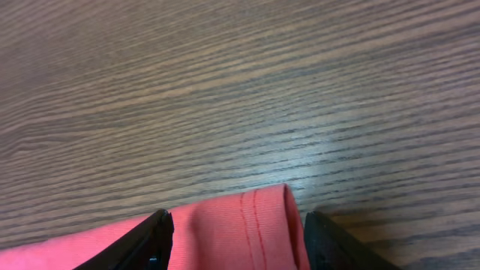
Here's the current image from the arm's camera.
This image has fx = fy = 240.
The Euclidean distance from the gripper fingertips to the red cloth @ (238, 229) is 1 in.
